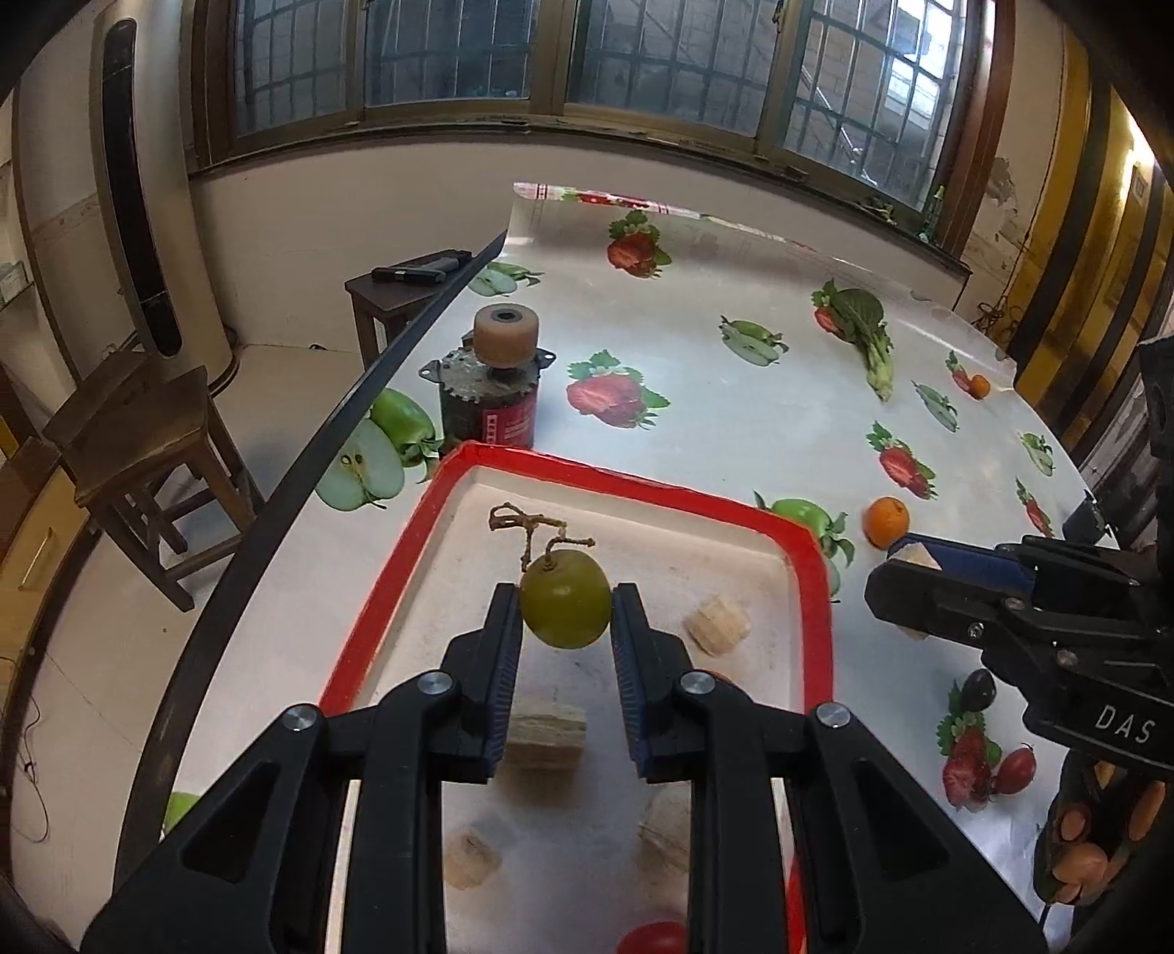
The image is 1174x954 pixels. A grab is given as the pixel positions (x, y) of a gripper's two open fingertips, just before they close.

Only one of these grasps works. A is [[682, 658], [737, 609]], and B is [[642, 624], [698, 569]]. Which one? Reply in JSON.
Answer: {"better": "A", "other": "misses"}

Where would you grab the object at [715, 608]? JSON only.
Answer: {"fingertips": [[705, 696], [715, 577]]}

